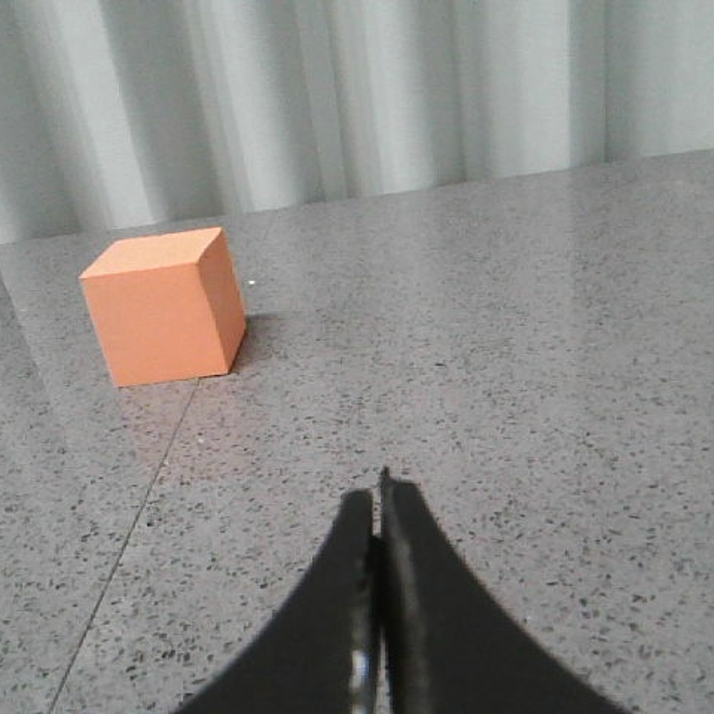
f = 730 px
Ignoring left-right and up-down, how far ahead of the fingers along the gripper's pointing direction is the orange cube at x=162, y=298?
24.8cm
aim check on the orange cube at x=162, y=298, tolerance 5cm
No
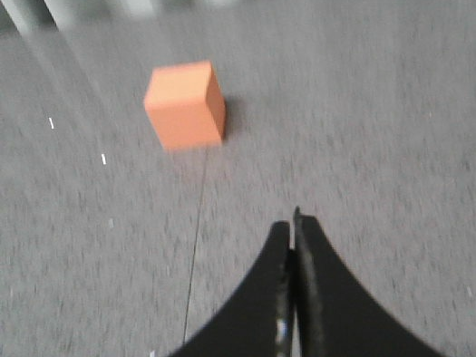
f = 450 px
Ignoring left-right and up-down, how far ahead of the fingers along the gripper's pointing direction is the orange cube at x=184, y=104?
30.2cm
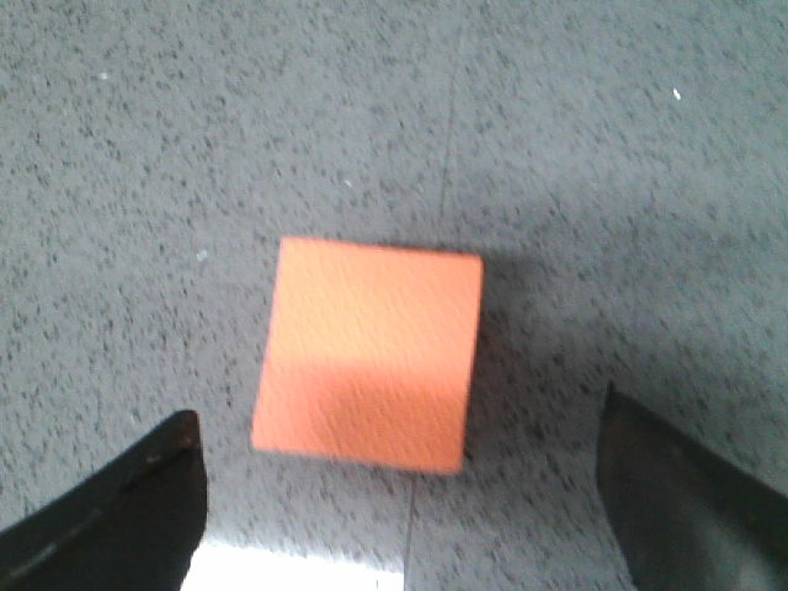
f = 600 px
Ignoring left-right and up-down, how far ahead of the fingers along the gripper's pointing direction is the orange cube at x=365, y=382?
5.3cm
